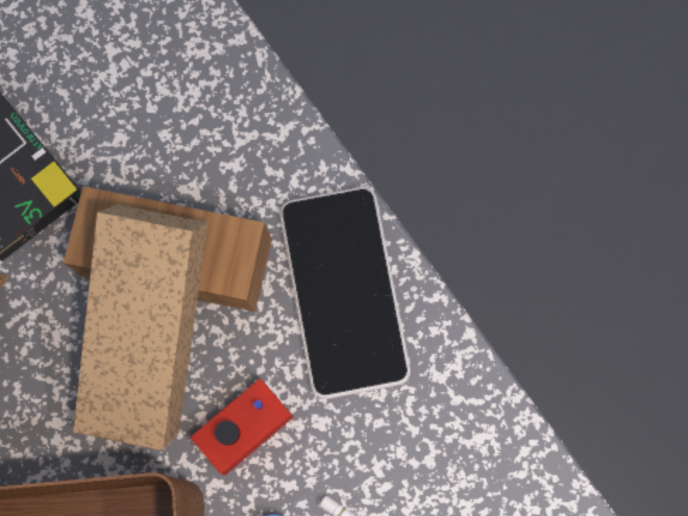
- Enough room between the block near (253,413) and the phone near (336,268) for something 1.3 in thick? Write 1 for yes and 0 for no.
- 0
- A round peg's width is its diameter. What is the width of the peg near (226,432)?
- 0.6 in
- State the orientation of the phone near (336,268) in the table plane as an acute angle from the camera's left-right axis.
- 80 degrees
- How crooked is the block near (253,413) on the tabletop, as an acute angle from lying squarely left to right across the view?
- 40 degrees
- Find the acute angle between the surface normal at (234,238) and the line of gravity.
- 0 degrees
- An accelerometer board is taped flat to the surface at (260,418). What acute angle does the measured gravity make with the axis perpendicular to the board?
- 0 degrees
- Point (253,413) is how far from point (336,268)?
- 4.7 in
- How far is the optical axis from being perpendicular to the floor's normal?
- 76 degrees
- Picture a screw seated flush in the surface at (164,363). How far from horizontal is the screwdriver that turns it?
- 66 degrees
